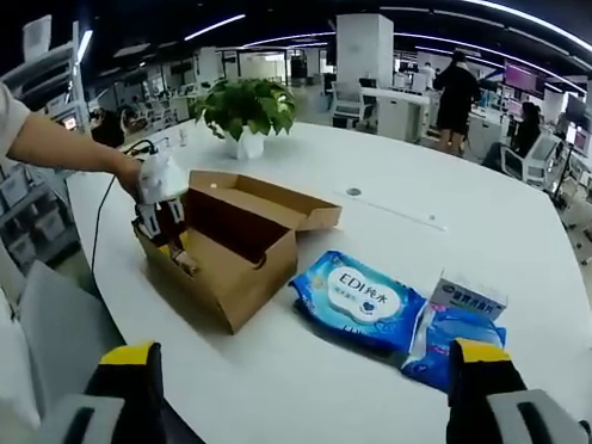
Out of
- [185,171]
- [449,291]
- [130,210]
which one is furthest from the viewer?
[185,171]

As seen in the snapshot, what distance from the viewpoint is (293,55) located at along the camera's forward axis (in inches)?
211.20

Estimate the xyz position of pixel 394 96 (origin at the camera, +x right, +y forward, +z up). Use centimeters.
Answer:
(125.0, 277.8, 164.7)

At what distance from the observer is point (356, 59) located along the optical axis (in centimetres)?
467.0

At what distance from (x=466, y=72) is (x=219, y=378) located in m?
2.94

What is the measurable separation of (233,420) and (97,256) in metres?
0.51

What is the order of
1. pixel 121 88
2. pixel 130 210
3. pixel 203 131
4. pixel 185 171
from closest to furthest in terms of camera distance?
pixel 130 210, pixel 185 171, pixel 203 131, pixel 121 88

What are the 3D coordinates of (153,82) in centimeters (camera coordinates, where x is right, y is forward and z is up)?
(-382.9, 518.7, 377.4)

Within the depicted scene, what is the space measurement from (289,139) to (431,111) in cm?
250.5

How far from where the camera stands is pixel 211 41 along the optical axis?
5337 millimetres

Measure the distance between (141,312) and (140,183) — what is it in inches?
8.44

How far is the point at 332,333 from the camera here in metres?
0.32

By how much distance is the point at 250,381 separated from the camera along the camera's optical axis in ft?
0.86

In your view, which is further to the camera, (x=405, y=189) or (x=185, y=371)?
(x=405, y=189)

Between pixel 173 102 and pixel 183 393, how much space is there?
6.71 m

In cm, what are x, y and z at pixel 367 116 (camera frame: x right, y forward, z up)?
(98.0, 320.8, 149.4)

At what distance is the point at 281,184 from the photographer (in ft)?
2.28

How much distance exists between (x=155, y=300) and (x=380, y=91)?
365.7cm

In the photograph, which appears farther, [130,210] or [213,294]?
[130,210]

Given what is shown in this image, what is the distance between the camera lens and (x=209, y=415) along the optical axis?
0.722 ft

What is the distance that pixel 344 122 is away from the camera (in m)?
3.56

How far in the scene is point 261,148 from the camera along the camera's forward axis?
92.2 centimetres

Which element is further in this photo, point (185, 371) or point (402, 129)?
point (402, 129)
